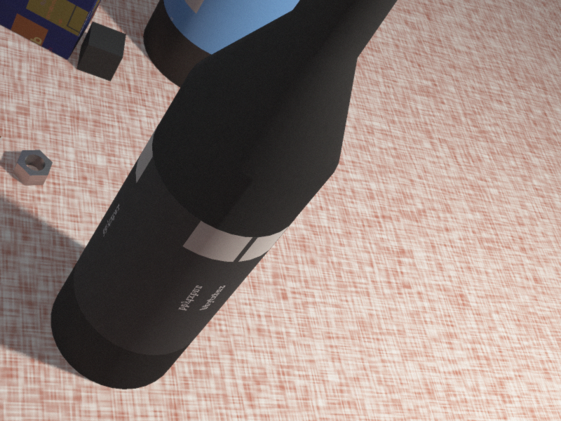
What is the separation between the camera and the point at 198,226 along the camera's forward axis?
0.400 meters

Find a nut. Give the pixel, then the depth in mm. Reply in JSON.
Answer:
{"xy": [35, 161], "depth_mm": 563}

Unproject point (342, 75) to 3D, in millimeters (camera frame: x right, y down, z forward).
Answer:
(24, -53, 363)

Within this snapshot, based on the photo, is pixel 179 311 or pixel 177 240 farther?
pixel 179 311

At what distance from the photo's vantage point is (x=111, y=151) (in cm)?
60.4

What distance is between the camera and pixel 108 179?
0.589m

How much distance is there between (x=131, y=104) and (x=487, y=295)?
30.1cm

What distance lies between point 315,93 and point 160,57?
12.91 inches

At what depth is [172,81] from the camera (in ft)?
2.205

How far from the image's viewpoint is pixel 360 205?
2.274 ft

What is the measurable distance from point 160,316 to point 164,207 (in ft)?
0.229

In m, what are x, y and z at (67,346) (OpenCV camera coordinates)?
(-0.113, 0.072, 0.492)

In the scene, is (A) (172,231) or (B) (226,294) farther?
(B) (226,294)

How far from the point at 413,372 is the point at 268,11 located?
261mm

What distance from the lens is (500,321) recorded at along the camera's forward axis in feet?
2.268

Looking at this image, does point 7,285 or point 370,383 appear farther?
point 370,383

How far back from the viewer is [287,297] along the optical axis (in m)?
0.603

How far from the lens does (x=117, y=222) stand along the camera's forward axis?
435 millimetres
